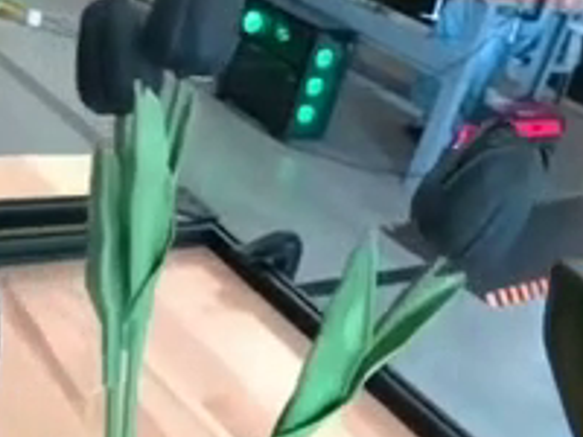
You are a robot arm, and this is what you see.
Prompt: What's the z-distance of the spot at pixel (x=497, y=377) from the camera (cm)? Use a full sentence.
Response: The spot at pixel (x=497, y=377) has a depth from the camera of 267 cm.

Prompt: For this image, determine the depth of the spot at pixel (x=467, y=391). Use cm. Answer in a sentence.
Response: The distance between the camera and the spot at pixel (x=467, y=391) comes out to 255 cm.

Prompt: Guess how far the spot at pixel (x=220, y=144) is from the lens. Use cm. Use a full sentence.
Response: In camera coordinates, the spot at pixel (x=220, y=144) has a depth of 356 cm.

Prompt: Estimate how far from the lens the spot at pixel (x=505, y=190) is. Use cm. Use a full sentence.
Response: The distance from the camera to the spot at pixel (x=505, y=190) is 31 cm.

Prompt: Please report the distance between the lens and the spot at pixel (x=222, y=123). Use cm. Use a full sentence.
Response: From the look of it, the spot at pixel (x=222, y=123) is 377 cm from the camera.

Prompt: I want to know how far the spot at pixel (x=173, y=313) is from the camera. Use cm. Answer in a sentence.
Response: The distance between the camera and the spot at pixel (x=173, y=313) comes out to 78 cm.

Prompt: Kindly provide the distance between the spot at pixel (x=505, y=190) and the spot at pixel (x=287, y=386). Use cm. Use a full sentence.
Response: The spot at pixel (x=505, y=190) and the spot at pixel (x=287, y=386) sit about 46 cm from each other.

